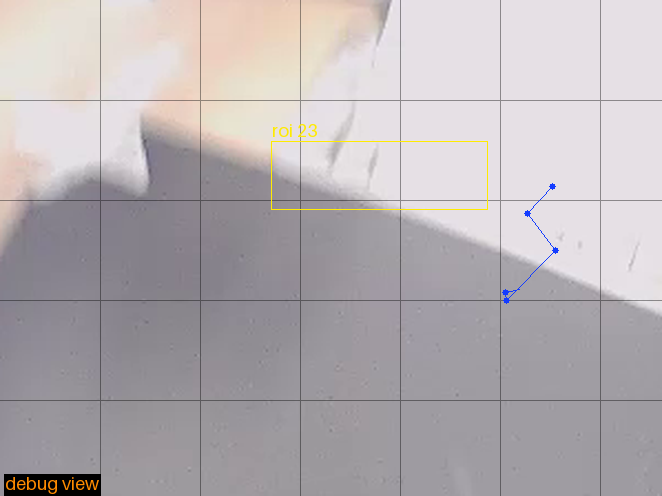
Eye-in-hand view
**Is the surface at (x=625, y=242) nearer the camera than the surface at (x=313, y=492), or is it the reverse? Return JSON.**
{"value": "surface at (x=313, y=492)"}

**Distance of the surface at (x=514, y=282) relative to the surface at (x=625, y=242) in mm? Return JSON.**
{"value_mm": 103}

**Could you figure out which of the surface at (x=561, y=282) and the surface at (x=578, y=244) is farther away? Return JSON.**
{"value": "surface at (x=578, y=244)"}

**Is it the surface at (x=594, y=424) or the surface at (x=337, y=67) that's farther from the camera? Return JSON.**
{"value": "surface at (x=337, y=67)"}

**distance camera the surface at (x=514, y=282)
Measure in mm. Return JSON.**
{"value_mm": 268}

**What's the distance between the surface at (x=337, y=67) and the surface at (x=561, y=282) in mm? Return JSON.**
{"value_mm": 162}

